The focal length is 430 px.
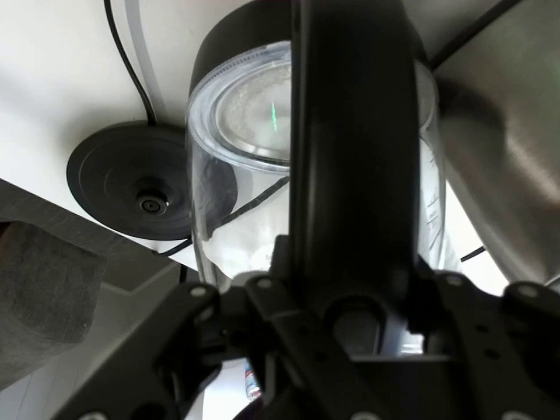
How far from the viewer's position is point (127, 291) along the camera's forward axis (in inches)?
81.13

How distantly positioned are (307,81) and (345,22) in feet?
0.07

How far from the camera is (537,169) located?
223 millimetres

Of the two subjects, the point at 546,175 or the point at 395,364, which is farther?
the point at 546,175

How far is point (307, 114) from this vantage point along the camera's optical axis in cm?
12.9

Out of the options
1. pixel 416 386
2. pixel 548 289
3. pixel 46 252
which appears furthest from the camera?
pixel 46 252

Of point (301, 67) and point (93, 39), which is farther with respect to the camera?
point (93, 39)

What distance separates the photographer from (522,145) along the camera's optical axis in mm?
232

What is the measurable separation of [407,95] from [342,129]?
0.02 metres

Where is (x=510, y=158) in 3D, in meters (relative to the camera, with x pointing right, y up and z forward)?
(0.124, 0.028, 0.236)

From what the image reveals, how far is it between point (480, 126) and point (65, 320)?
921 millimetres

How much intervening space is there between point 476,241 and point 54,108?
0.45 meters

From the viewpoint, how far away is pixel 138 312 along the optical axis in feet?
6.53

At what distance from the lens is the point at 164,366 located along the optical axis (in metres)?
0.09

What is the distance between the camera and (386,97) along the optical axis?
0.422 ft

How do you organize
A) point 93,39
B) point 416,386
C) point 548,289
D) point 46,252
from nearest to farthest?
point 416,386
point 548,289
point 93,39
point 46,252

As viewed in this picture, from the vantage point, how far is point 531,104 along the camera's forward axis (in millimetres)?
233

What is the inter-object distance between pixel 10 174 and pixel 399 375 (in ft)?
1.31

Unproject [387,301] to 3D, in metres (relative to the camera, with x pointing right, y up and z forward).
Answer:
(0.032, -0.027, 0.129)

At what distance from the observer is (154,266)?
1913 mm

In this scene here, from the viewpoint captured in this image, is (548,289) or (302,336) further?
(548,289)

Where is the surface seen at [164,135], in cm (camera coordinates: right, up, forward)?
(-9.2, 6.0, 33.8)
